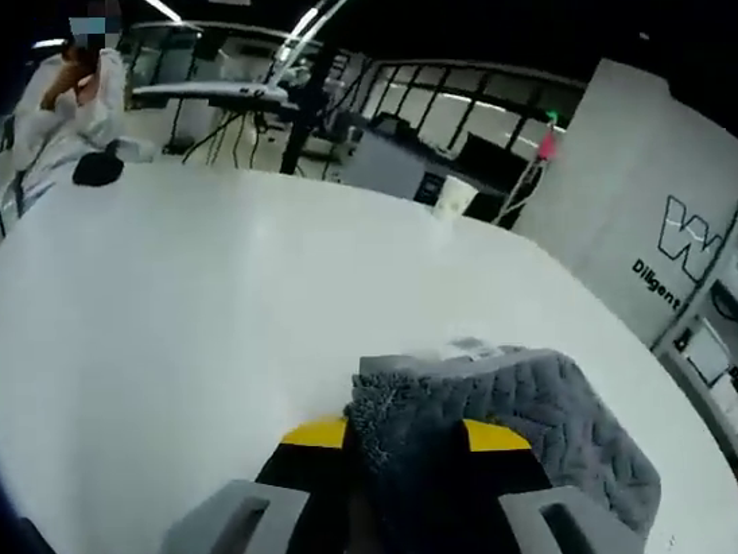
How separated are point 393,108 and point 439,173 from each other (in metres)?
4.013

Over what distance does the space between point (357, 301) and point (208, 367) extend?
13.3cm

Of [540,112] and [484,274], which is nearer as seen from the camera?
[484,274]

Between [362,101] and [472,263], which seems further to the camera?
[362,101]

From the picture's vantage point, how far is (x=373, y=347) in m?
0.200

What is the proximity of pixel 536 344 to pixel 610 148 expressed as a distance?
2442mm

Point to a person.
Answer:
(65, 111)

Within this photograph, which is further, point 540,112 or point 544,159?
point 540,112

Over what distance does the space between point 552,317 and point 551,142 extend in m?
2.386

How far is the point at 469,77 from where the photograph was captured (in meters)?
3.595

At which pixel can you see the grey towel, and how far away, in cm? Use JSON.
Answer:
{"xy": [516, 421], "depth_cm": 11.3}

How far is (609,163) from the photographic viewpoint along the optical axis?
61.38 inches

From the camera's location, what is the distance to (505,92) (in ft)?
10.163

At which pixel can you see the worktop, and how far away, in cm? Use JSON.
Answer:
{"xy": [206, 320], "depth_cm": 16.4}

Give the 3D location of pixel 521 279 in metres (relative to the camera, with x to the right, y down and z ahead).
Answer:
(0.266, 0.002, 0.449)

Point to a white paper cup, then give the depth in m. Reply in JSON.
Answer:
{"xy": [455, 196], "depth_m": 0.519}

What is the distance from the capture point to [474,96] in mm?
3547

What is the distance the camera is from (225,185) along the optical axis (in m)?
0.341

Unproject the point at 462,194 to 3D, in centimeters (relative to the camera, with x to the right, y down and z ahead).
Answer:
(17.8, -16.1, 51.7)

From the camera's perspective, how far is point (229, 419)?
4.68 inches

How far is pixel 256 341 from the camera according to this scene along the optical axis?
167 mm
